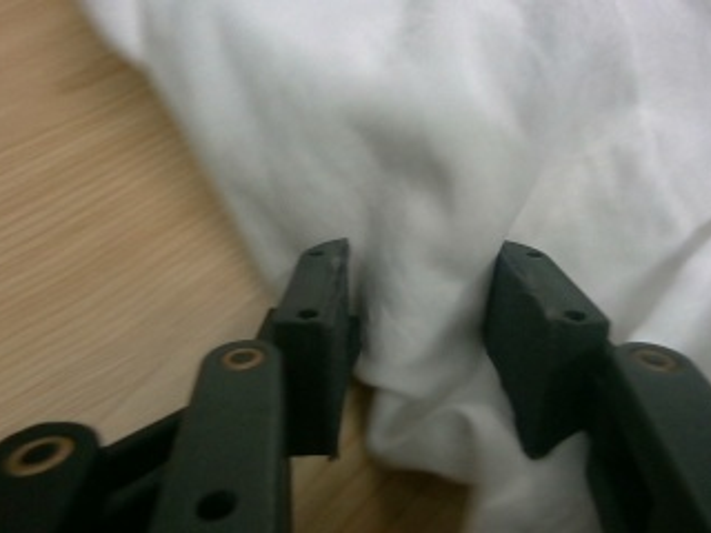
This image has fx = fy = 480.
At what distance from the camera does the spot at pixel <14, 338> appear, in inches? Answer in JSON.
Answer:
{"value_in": 4.9}
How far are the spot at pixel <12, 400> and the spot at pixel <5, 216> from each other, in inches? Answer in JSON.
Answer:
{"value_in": 2.1}
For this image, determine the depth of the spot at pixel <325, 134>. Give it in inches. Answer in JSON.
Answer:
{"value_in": 5.5}
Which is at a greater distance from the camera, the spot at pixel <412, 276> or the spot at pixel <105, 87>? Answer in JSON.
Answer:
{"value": "spot at pixel <105, 87>"}
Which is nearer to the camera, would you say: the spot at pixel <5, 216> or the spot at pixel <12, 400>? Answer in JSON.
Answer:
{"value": "spot at pixel <12, 400>"}
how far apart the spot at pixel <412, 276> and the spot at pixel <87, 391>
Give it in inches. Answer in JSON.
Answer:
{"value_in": 3.2}
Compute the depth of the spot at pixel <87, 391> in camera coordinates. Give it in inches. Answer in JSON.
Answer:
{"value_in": 4.6}
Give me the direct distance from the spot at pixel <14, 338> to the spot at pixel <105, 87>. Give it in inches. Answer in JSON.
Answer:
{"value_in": 3.1}
